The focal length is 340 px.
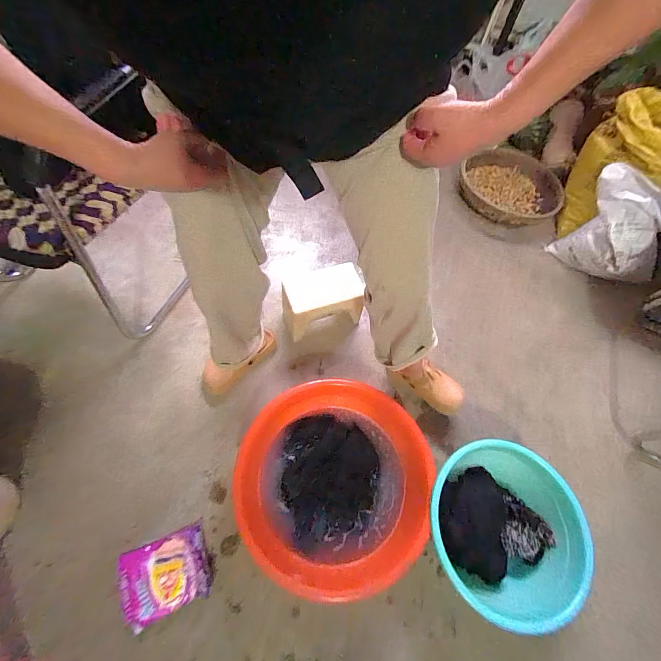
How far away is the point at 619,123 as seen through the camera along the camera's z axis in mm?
1204

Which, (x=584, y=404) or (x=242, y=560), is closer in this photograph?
(x=242, y=560)

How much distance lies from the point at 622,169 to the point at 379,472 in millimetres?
1246

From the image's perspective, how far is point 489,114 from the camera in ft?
1.242

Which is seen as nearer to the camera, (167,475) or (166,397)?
(167,475)

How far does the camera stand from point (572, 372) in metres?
1.172

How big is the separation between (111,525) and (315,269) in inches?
37.94

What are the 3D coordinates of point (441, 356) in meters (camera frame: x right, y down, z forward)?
(0.373, 0.088, 1.157)

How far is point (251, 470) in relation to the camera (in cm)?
82.3

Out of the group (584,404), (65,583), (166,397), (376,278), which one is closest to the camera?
(376,278)

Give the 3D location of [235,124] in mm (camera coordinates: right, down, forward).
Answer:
(-120, -260, 435)

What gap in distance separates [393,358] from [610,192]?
3.262 feet

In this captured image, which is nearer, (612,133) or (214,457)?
(214,457)

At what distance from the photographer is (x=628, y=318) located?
1.223 meters

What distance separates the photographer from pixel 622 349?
119.3 centimetres

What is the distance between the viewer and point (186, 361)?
1094 millimetres

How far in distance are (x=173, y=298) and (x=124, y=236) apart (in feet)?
0.954

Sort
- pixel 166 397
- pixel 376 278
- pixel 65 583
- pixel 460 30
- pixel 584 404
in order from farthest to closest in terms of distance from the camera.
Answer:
pixel 584 404, pixel 166 397, pixel 65 583, pixel 376 278, pixel 460 30

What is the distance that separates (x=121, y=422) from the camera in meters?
0.967

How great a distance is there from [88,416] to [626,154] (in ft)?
6.183

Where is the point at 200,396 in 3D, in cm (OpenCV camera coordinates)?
(-38.3, 19.6, 101.3)

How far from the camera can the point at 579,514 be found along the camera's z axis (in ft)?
2.588

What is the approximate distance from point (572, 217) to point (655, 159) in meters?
0.300
